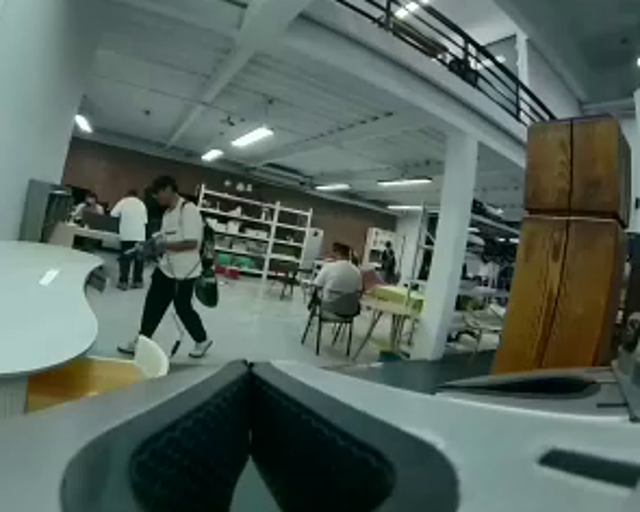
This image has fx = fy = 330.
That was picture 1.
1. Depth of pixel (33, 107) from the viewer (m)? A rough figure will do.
1.2
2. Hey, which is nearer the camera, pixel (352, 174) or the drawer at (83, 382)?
drawer at (83, 382)
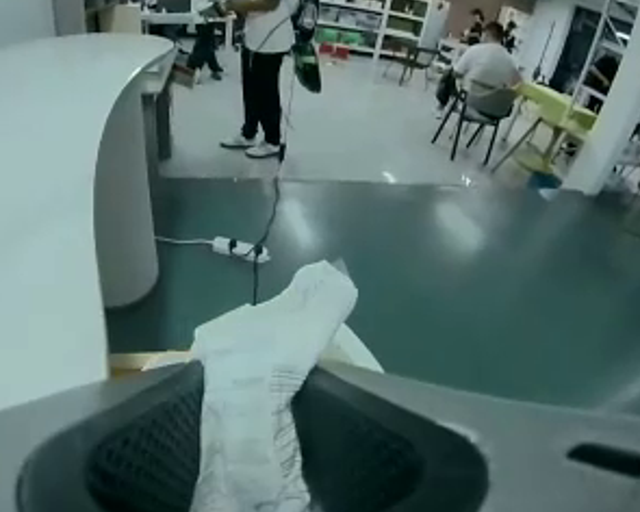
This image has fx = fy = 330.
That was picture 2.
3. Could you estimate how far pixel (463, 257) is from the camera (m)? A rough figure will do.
1.5
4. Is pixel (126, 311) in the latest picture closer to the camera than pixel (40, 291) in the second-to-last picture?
Nope.
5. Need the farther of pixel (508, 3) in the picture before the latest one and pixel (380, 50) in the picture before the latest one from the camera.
pixel (508, 3) in the picture before the latest one
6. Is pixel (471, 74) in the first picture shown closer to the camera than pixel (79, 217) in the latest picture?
Nope.
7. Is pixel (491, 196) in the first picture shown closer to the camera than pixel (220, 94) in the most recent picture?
Nope.
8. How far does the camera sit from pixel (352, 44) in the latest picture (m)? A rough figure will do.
5.0
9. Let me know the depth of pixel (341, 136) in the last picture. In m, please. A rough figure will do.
2.8
